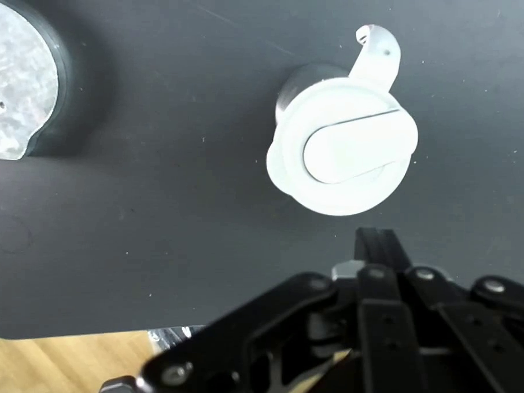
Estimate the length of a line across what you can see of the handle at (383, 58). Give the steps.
Actual size: about 2.6 cm
Endpoints: (359, 55), (399, 61)
Size in the image = sqrt((399 - 359)^2 + (61 - 55)^2) = 40 px
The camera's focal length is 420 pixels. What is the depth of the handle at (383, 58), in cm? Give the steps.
Depth = focal length * actual size / size in the image = 420 * 2.6 / 40 = 27.3 cm
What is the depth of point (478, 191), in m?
0.531
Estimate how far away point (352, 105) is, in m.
0.256
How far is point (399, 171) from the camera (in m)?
0.270
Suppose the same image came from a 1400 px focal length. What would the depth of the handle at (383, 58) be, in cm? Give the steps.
Depth = focal length * actual size / size in the image = 1400 * 2.6 / 40 = 91.0 cm
